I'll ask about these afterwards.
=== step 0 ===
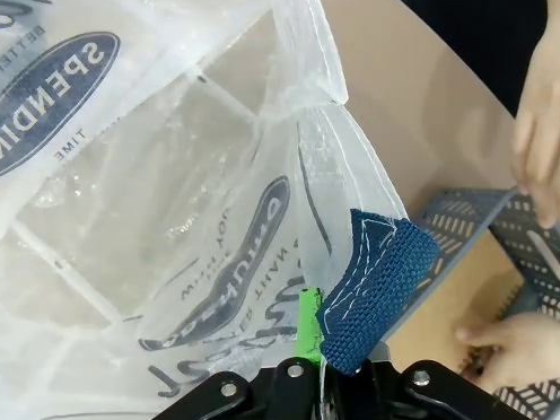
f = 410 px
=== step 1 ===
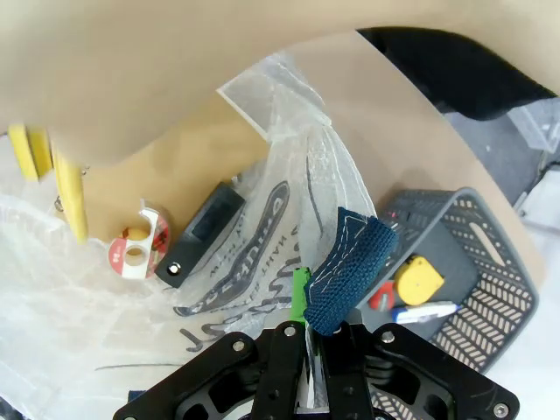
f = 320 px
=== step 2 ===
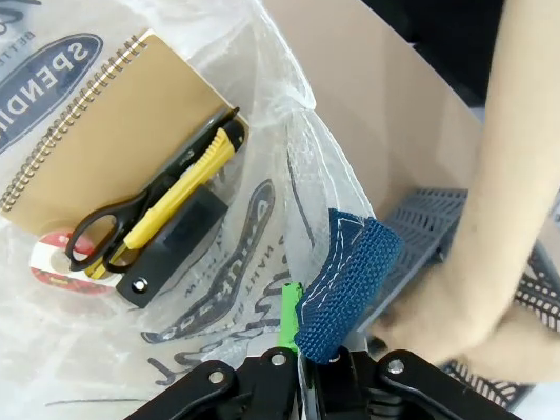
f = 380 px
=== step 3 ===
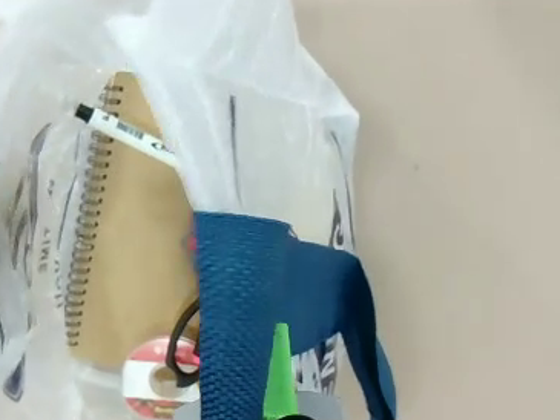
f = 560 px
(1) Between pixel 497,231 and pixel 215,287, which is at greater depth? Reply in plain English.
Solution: Pixel 497,231 is deeper.
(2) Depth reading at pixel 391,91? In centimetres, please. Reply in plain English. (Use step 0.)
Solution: Depth: 38.3 cm.
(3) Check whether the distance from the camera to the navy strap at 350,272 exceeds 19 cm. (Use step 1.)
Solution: no
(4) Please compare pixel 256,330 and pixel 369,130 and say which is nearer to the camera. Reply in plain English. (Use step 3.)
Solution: Pixel 256,330 is closer.
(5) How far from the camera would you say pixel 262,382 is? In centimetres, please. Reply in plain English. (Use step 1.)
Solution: Approximately 8.4 cm.
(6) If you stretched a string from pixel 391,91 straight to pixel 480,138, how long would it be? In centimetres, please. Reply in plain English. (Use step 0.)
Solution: Looks like 11.2 cm.
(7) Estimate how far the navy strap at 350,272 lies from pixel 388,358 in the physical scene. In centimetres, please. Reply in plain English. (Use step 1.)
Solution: 3.6 cm
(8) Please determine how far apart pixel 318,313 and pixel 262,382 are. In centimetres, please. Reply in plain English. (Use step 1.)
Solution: Close to 3.6 cm.
